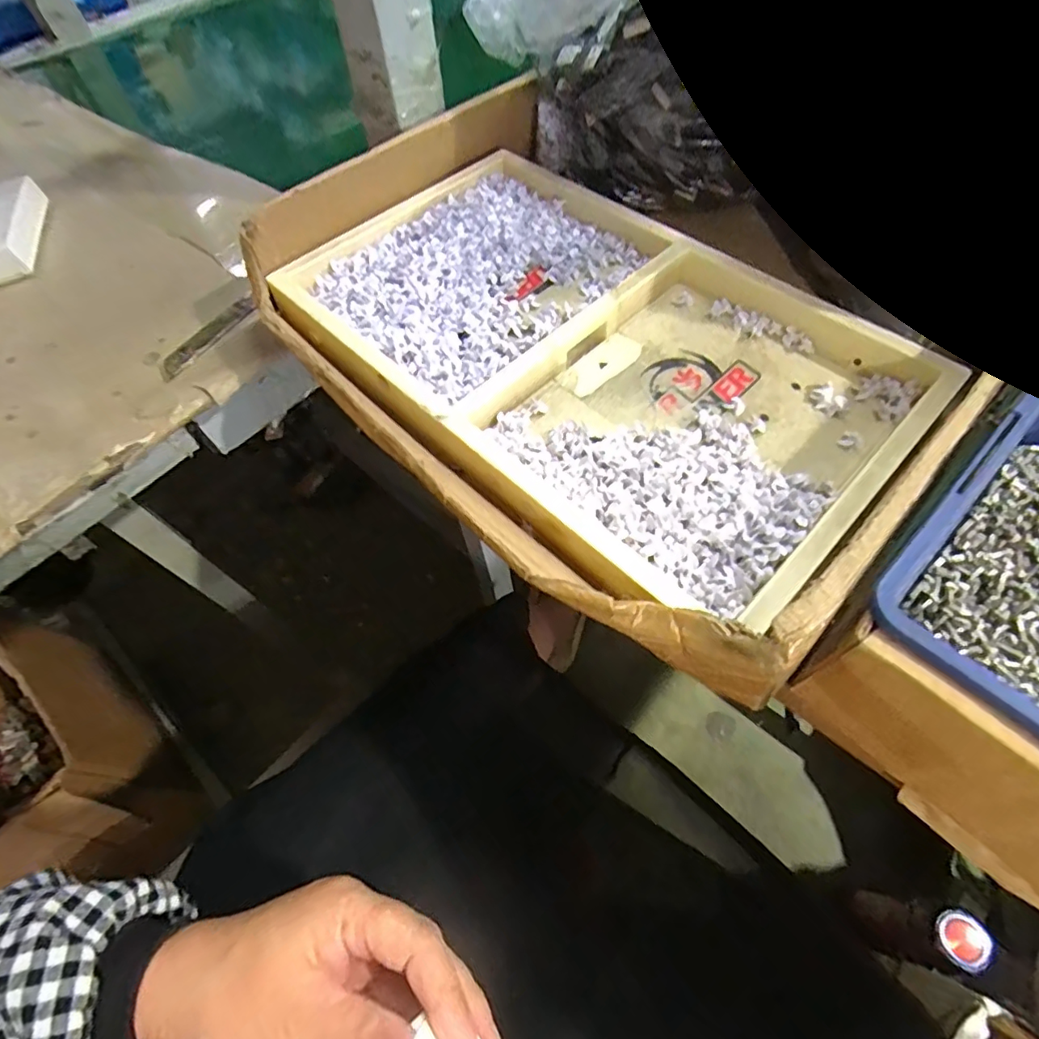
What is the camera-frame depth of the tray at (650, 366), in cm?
28.7
